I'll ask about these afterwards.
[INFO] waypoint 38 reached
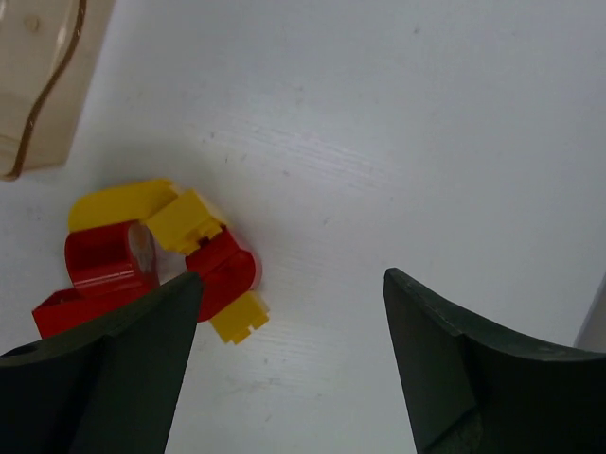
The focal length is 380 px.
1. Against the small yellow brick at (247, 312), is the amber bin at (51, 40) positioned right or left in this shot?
left
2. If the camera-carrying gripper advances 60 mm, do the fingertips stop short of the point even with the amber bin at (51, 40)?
Yes.
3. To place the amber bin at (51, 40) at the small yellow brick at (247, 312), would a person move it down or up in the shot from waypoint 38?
down
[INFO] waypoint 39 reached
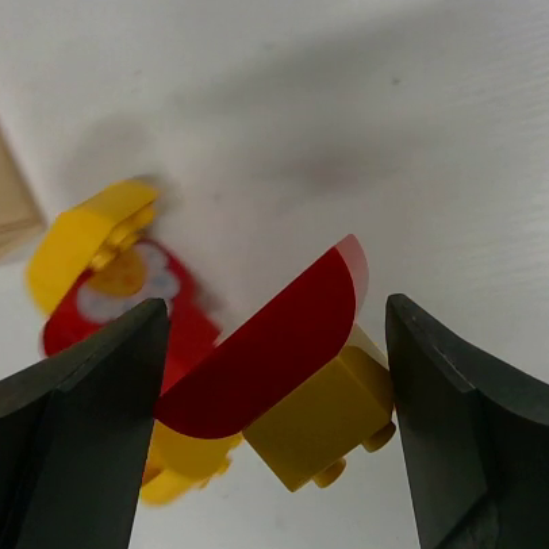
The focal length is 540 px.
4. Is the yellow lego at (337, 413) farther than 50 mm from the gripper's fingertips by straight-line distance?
No.
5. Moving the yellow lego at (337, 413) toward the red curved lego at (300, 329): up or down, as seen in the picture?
up
